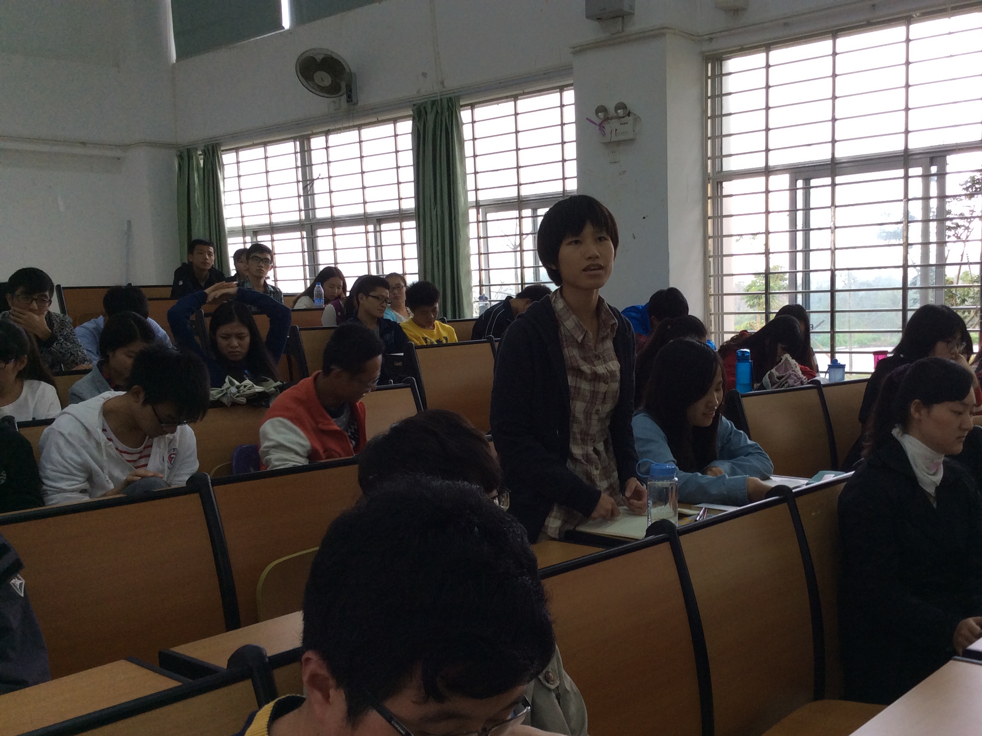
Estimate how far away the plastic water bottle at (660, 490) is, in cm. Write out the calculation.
Endpoints: (661, 463), (661, 520)
Actual size ≈ 12.7 cm
Size in pixels = 520 − 463 = 57 px
Focal length ≈ 1120 px
Depth = focal length × actual size ÷ size in pixels = 1120 × 12.7 ÷ 57 = 249.5 cm
